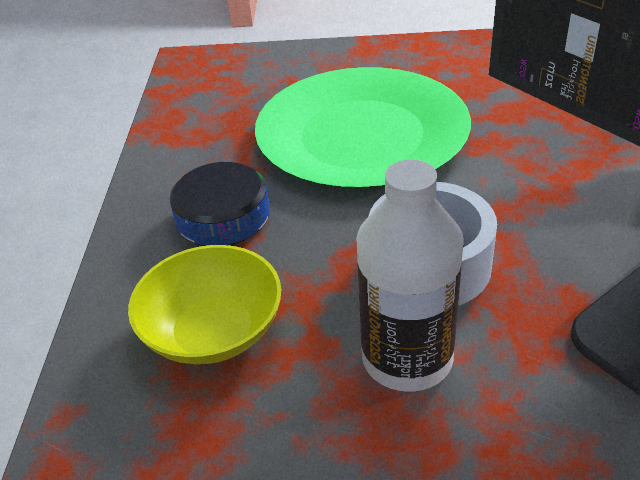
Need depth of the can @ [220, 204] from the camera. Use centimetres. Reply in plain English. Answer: I'd say 62.1 cm.
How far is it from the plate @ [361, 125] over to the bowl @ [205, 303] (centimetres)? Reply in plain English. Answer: Best guess: 27.6 cm.
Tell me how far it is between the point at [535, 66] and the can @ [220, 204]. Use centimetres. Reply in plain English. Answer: About 27.5 cm apart.
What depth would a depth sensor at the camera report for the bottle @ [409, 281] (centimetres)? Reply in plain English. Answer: It's 43.5 cm away.
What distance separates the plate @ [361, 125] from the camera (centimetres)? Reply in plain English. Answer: Roughly 75.2 cm.
